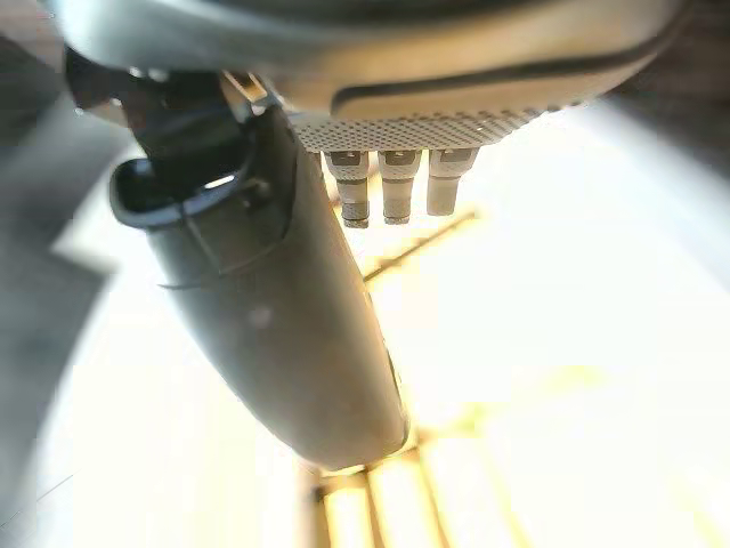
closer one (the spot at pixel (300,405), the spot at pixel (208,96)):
spot at pixel (208,96)
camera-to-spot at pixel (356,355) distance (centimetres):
7.2
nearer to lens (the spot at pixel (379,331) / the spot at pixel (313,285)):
spot at pixel (313,285)
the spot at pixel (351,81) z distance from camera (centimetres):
5.2
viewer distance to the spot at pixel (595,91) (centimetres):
5.9
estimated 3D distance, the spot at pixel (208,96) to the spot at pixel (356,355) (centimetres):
5.2
